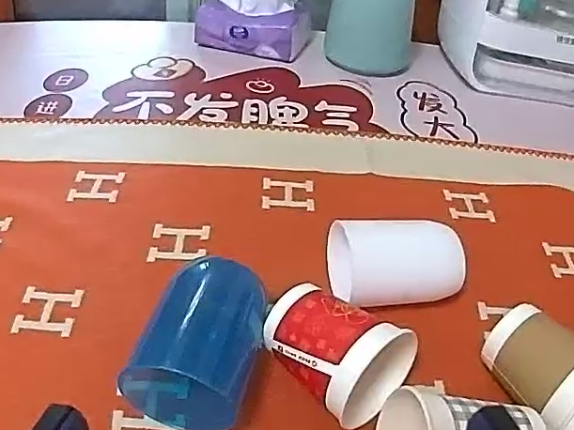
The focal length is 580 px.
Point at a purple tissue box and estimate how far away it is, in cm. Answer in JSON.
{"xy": [283, 35], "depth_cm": 73.1}
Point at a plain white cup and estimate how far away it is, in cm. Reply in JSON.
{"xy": [381, 264], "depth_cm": 41.0}
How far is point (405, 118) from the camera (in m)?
0.67
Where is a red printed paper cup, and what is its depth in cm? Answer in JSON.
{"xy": [350, 357], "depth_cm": 33.1}
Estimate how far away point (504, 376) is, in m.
0.37
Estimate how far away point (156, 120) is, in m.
0.62
